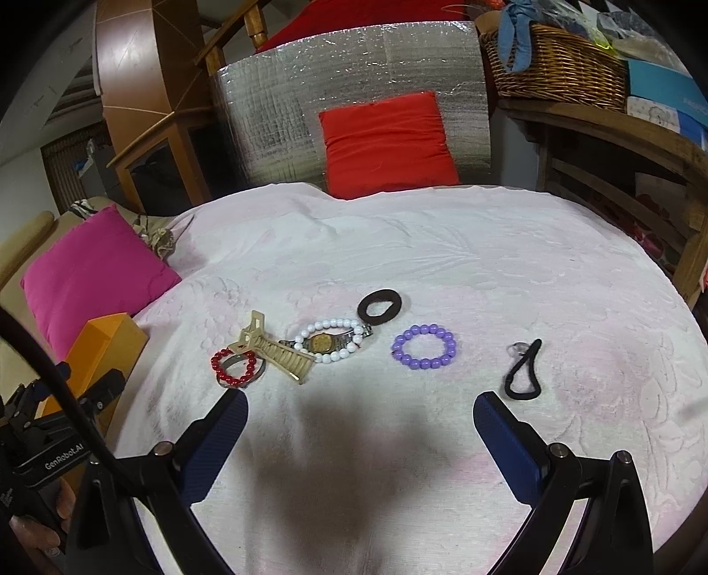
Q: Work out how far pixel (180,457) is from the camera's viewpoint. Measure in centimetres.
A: 5.9 cm
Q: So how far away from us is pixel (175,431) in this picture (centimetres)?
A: 22.2 cm
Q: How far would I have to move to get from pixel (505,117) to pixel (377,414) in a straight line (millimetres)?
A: 1106 mm
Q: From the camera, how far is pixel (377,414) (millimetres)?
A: 209 mm
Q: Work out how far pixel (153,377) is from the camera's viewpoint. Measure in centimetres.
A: 29.1 cm
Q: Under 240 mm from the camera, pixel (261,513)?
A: yes
